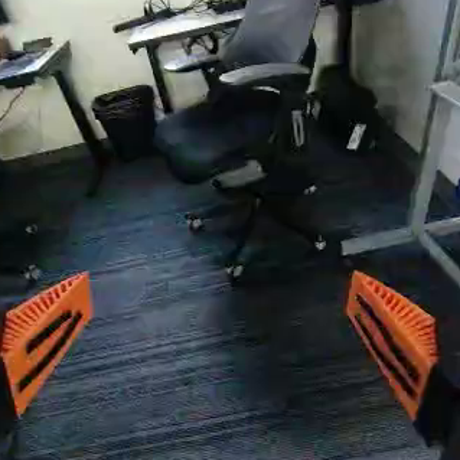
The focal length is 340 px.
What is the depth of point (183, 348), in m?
1.176
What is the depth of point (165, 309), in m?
1.314
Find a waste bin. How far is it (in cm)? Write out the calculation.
Pixel: (123, 110)
Endpoints: (120, 90), (137, 157)
Size in pixels = sqrt((137 - 120)^2 + (157 - 90)^2) = 69 px
Actual size: about 43.4 cm
Depth = focal length * actual size / size in pixels = 340 * 43.4 / 69 = 213.9 cm
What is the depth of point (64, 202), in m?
2.055
